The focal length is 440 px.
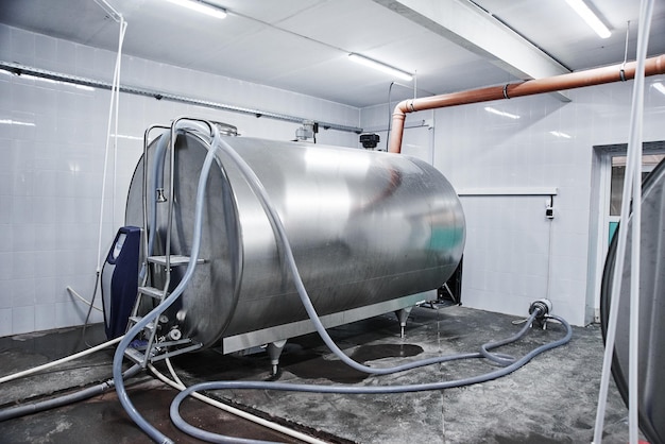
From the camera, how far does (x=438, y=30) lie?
3.00 metres

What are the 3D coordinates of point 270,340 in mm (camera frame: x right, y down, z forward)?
(-402, 766, 2871)

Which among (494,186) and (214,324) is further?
(494,186)

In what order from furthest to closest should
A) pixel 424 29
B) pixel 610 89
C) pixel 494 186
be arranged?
pixel 494 186, pixel 610 89, pixel 424 29

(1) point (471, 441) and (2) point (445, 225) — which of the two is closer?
(1) point (471, 441)

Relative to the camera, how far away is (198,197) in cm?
247

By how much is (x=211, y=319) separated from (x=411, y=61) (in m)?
3.15

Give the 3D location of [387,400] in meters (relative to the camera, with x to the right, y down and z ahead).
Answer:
(0.33, 1.07, 2.67)

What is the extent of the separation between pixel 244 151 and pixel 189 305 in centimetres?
103

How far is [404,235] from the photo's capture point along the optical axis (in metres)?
3.50

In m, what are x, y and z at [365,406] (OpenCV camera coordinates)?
(0.20, 1.08, 2.60)

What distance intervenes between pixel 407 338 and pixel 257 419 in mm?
1970

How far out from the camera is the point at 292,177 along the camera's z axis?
9.36 feet

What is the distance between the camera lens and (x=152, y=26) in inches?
142

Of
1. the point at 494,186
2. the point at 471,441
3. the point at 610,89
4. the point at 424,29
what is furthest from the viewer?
the point at 494,186

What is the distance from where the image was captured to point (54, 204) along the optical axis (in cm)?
394

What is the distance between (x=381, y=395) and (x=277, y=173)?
152 cm

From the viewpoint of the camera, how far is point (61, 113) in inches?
155

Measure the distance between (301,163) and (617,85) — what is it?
3288 millimetres

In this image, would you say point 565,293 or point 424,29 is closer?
point 424,29

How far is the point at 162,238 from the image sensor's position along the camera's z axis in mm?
3000

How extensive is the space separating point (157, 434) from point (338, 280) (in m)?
1.41

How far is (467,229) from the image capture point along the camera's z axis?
5340 millimetres
